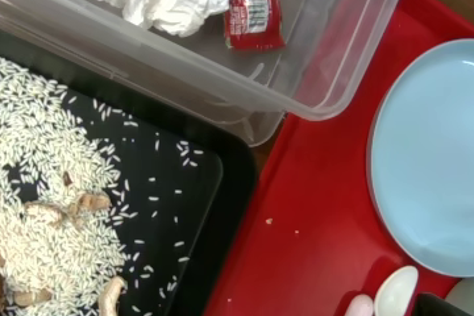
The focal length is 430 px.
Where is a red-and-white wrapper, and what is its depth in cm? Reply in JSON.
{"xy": [252, 15], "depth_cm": 27.8}
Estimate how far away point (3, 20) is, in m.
0.262
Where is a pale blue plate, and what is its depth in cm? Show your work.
Location: (465, 169)
Opposite edges: (466, 40), (466, 275)
Span in pixels = 275 - 40 = 235 px
Physical span: about 18.8 cm
Distance from the camera = focal length * physical span / span in pixels = 430 * 18.8 / 235 = 34.4 cm
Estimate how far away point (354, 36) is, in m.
0.224
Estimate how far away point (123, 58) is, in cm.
28.0
